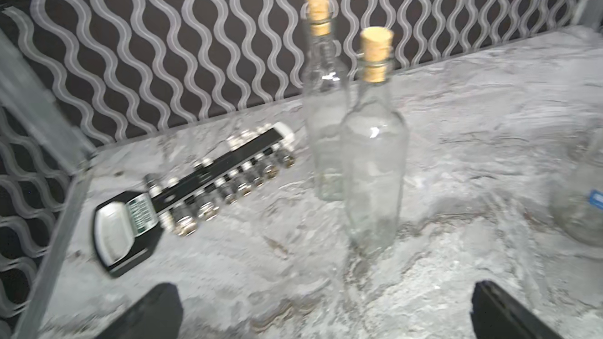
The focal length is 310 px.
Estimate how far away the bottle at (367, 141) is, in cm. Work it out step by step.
Real size ≈ 6.3 cm
Edge pixels: (342, 143), (408, 139)
Size in the image = √((408 - 342)² + (143 - 139)²) = 66 px
Depth = focal length · real size / size in the image = 310 · 6.3 / 66 = 29.6 cm
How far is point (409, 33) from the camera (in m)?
0.682
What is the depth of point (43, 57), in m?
0.503
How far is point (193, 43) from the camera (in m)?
0.562
